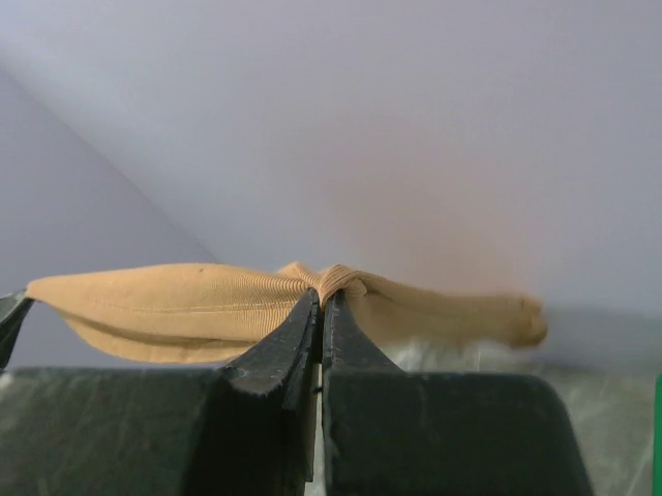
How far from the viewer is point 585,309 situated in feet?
1.490

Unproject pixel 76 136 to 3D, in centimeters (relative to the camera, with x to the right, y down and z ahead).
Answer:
(-48.2, -20.0, 73.5)

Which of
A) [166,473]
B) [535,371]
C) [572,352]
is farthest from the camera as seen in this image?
[535,371]

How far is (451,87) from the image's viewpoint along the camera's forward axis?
0.320 meters

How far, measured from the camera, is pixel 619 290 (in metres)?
0.408

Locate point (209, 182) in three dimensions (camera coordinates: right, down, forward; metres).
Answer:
(-0.207, -0.101, 0.645)

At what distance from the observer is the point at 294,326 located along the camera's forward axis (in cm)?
10.3

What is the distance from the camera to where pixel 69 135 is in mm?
727

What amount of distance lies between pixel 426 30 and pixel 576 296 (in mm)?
327

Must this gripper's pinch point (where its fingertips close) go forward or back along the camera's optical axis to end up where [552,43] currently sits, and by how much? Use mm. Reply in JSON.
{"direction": "forward", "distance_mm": 113}

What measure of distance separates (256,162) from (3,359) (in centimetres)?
34.4

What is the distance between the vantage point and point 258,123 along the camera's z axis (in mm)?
471

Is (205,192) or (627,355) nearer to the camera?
(627,355)

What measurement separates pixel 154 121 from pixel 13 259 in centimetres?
35.3

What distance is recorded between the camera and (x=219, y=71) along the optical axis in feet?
1.424

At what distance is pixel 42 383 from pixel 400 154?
1.288 ft

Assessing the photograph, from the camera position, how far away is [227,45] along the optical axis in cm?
40.1

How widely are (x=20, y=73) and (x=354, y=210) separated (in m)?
0.611

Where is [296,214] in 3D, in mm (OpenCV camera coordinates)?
(-63, -46, 594)

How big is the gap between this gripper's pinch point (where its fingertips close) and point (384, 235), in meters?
0.385

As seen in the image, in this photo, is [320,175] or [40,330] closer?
[320,175]

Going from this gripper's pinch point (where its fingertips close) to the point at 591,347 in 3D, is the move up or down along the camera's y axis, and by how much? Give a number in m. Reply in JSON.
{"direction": "down", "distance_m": 0.110}

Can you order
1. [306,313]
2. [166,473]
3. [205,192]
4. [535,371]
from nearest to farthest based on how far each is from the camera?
1. [166,473]
2. [306,313]
3. [535,371]
4. [205,192]

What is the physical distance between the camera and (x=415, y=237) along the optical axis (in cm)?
49.8

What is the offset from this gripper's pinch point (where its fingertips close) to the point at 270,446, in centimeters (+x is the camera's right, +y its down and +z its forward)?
(-0.4, 0.9, -9.4)

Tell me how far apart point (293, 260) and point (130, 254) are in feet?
1.137

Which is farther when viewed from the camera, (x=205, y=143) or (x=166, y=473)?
(x=205, y=143)
